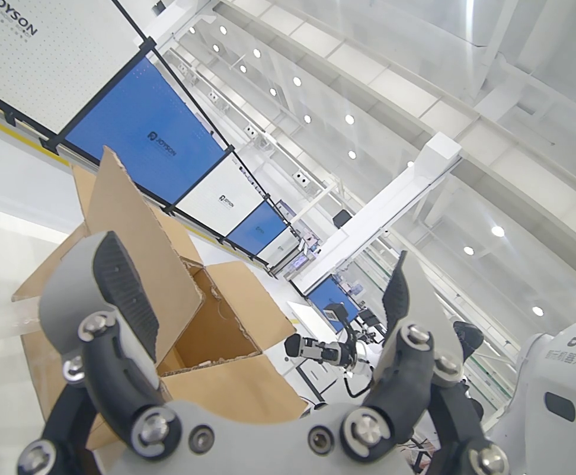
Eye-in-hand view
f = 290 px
### Based on this photo, what's the distance between the point at <537, 161> and the point at <150, 25> (m)?
8.34 meters

### Say the depth of the point at <27, 294>. (in m)
0.35 meters

### Let me check the distance from the point at <245, 61> to the point at <27, 294>. (in m)
8.66 meters

### how far apart the point at <510, 279> and the point at <418, 224>
(in m)
2.20 meters

### whats closer to the camera the point at <168, 138> or the point at <150, 25>
the point at <168, 138>

### The point at <537, 161> and the point at <510, 279>: which one is nearer to the camera?
the point at <537, 161>

### what is distance of the point at <245, 61> to the camera
(in m)
7.50 meters

